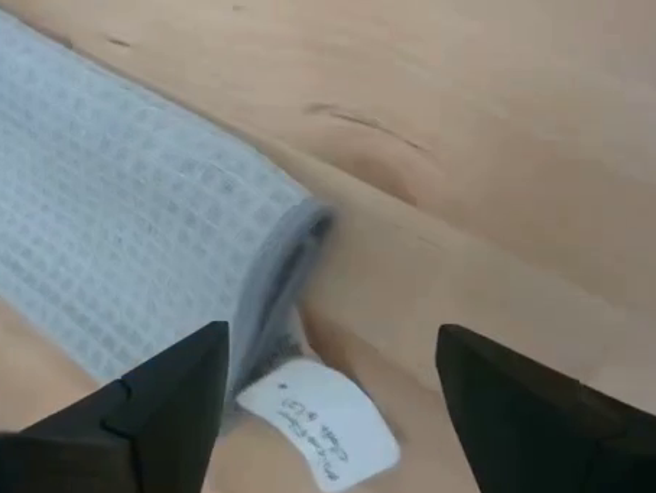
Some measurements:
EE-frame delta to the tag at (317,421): left: 4 millimetres, down: 51 millimetres, forward: 33 millimetres
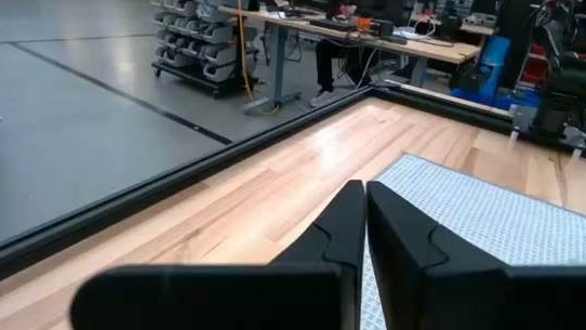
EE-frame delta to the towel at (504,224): right: 187 millimetres, down: 176 millimetres, forward: 251 millimetres
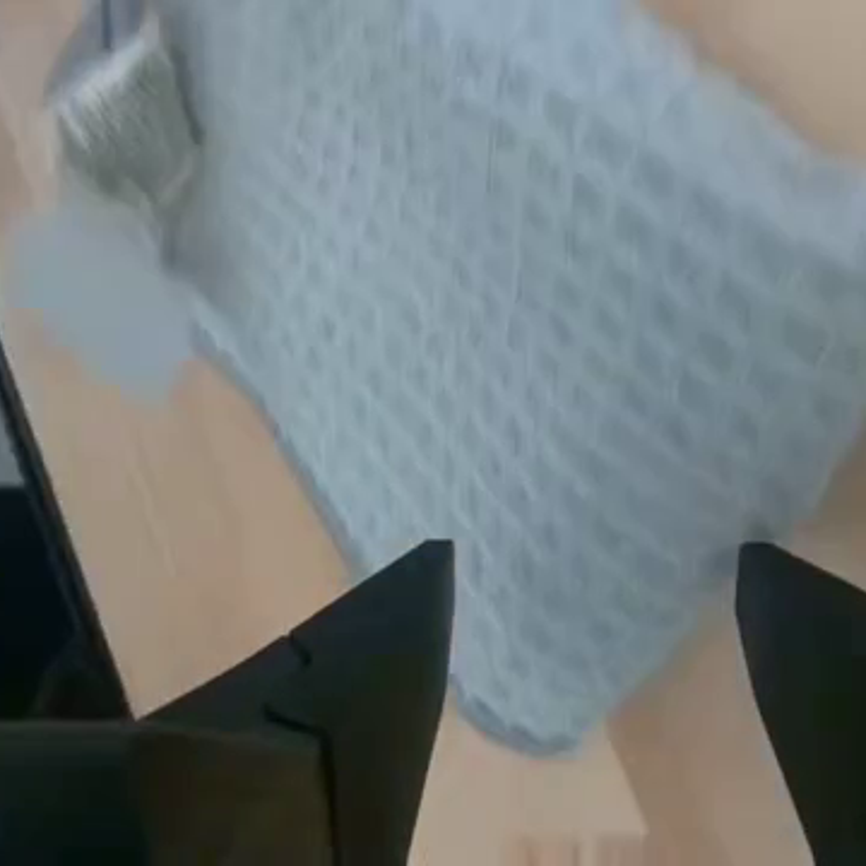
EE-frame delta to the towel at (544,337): left: 9 millimetres, up: 23 millimetres, forward: 41 millimetres
